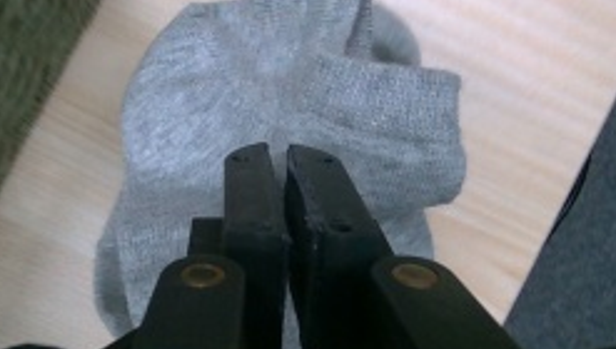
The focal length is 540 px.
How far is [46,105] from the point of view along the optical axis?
0.187 m

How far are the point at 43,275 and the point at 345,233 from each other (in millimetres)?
156

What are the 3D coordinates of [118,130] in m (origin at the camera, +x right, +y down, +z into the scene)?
(-0.070, -0.016, 0.192)

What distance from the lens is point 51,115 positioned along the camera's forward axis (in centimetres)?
18.8

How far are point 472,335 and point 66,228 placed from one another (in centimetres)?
16.7

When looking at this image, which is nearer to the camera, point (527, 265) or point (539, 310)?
point (527, 265)

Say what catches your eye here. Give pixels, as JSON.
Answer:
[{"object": "grey sock", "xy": [265, 95]}]

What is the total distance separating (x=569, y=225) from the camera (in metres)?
0.965

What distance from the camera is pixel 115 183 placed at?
0.634ft

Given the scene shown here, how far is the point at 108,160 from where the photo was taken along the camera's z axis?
0.192 m

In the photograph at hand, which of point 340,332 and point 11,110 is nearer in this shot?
point 340,332

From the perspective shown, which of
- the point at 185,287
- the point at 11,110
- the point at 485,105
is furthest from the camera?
the point at 485,105

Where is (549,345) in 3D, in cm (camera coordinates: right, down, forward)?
(40.2, 28.7, 98.7)

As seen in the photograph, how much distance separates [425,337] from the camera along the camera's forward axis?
63 millimetres

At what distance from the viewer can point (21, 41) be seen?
144 mm

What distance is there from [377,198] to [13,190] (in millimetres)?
137

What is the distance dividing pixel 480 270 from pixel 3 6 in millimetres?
182

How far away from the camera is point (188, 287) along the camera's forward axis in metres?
0.069
